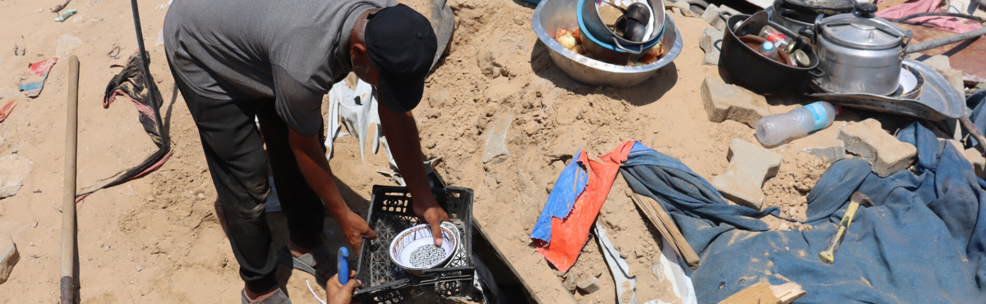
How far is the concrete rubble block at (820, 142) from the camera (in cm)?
302.7
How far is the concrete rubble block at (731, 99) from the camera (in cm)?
317.6
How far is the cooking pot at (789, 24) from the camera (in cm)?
373.4
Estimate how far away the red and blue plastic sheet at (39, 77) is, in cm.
417.6
